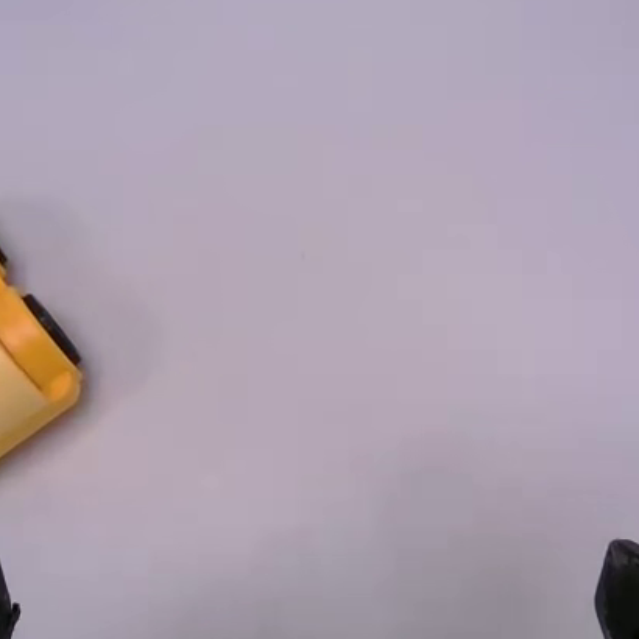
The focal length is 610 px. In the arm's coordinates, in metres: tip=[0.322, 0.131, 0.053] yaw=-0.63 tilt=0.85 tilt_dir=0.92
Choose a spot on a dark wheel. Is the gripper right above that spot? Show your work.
Dark wheel: pixel (64, 342)
Where the gripper would land: (297, 596)
Gap right in the picture ≈ -0.071 m
Gap up in the picture ≈ 0.071 m
Picture right, in the arm's axes = (cos(yaw), sin(yaw)) = (cos(-0.63), sin(-0.63)) = (0.808, -0.589)
Picture up, in the arm's axes = (-sin(yaw), cos(yaw)) = (0.589, 0.808)
Move = gap right × picture right + gap up × picture up = -0.071 × (0.808, -0.589) + 0.071 × (0.589, 0.808) = (-0.016, 0.099) m
New position = tip + move = (0.322, 0.131) + (-0.016, 0.099) = (0.306, 0.230) m
Distance to move = √((-0.016)² + 0.099²) = 0.100 m
Lined up (within 0.02 m)? 0.100 ≥ 0.02, so no
